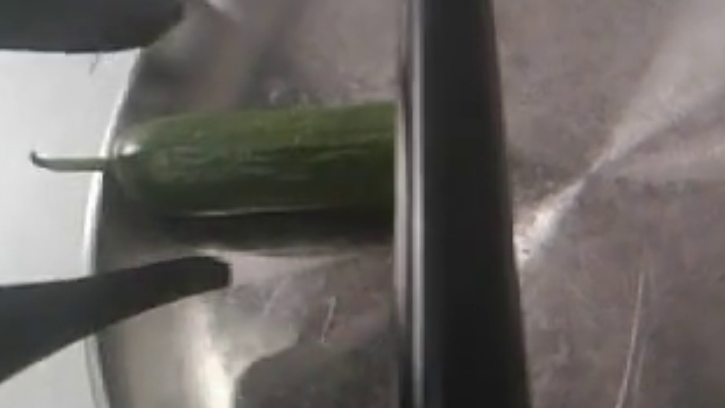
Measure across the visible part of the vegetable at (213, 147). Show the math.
True size ≈ 2.5 cm
Endpoints: (212, 112), (215, 212)
Size in the image = √((215 - 212)² + (212 - 112)²) = 100 px
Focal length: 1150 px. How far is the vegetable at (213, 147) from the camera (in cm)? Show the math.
Depth = focal length × true size / size in the image = 1150 × 2.5 / 100 = 28.8 cm
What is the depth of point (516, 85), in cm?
29.0
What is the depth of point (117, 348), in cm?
29.1
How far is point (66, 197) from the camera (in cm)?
32.5
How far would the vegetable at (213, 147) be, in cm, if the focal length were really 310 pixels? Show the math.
Depth = focal length × true size / size in the image = 310 × 2.5 / 100 = 7.8 cm
